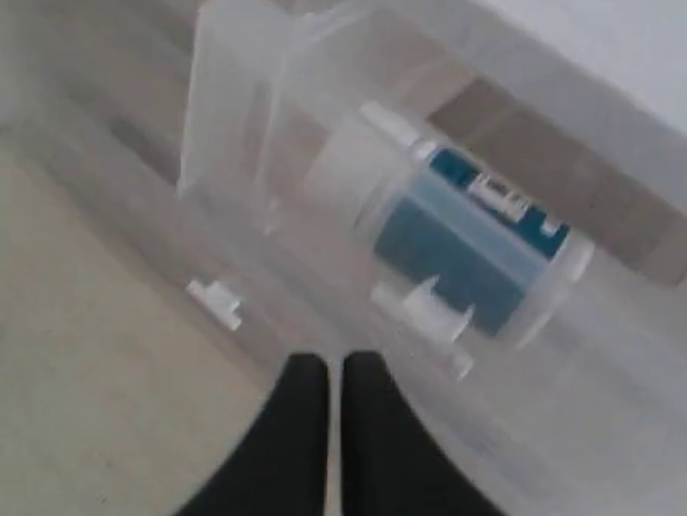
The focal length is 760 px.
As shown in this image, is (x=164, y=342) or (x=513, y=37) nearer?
(x=513, y=37)

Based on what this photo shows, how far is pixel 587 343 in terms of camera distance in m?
0.234

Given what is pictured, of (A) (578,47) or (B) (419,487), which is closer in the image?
(B) (419,487)

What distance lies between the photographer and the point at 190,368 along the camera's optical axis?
33.8 centimetres

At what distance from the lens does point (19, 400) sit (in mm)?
313

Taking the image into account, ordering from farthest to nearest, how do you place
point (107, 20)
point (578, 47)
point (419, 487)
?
point (107, 20)
point (578, 47)
point (419, 487)

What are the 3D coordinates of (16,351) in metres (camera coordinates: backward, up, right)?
(-0.324, -0.039, -0.136)

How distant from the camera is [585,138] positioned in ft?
0.567

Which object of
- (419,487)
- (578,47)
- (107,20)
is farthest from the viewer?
(107,20)

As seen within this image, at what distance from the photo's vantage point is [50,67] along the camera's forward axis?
13.44 inches

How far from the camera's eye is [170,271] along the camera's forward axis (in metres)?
0.357

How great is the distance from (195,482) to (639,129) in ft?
0.739

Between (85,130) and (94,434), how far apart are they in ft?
0.456

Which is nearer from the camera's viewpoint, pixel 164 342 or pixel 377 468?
pixel 377 468

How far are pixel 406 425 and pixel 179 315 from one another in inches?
10.58

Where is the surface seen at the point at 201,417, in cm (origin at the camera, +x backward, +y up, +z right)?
(-32.7, -6.7, -6.0)

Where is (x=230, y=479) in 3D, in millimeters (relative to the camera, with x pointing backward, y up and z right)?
(-82, -23, -12)

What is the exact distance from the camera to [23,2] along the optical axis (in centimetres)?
32.3

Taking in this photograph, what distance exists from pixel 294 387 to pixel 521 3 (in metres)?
0.113

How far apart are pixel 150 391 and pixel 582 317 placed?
18.5 centimetres

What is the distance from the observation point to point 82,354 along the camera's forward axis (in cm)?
33.0

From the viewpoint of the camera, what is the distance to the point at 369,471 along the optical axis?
0.279 ft
